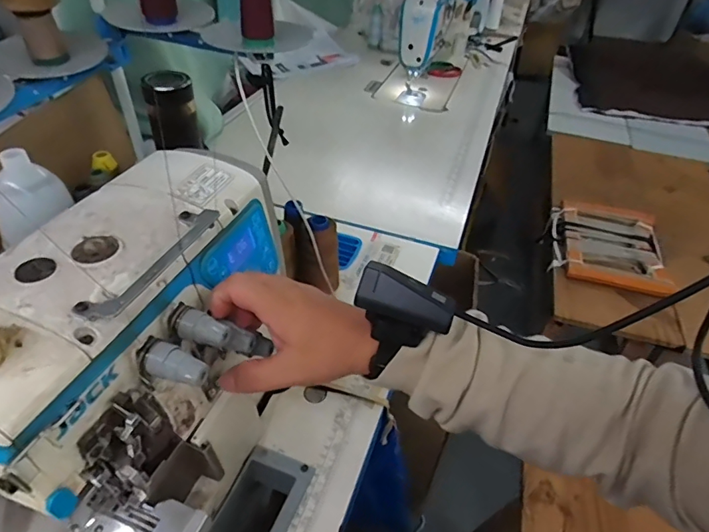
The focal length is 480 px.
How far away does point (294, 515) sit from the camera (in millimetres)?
431

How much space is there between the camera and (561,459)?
1.153ft

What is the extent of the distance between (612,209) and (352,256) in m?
1.030

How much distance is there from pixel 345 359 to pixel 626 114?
2.210 m

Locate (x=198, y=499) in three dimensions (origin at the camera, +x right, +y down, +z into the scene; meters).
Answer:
(-0.130, 0.194, 0.396)

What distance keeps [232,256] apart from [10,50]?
380mm

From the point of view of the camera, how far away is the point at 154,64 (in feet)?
2.370

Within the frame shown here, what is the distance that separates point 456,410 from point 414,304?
90 mm

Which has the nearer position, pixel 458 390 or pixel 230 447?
pixel 458 390

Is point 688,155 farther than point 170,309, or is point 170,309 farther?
point 688,155

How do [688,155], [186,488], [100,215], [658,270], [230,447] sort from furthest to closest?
[688,155] > [658,270] > [230,447] > [186,488] > [100,215]

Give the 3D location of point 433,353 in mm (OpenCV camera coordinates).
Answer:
(57, 63, 340)

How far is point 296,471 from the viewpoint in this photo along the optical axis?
45.9 centimetres

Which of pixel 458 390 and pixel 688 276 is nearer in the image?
pixel 458 390

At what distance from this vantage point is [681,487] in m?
0.306

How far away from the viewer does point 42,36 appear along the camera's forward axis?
1.736 ft

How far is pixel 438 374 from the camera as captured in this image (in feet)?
1.119

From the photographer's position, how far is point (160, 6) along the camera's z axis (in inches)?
22.07

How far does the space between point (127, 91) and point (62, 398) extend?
21.66 inches

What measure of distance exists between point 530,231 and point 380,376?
1.612 meters

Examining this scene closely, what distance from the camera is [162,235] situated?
1.124 ft

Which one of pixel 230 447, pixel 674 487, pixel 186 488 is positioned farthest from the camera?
pixel 230 447

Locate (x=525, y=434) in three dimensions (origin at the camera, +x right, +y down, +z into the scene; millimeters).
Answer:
(127, 125, 354)
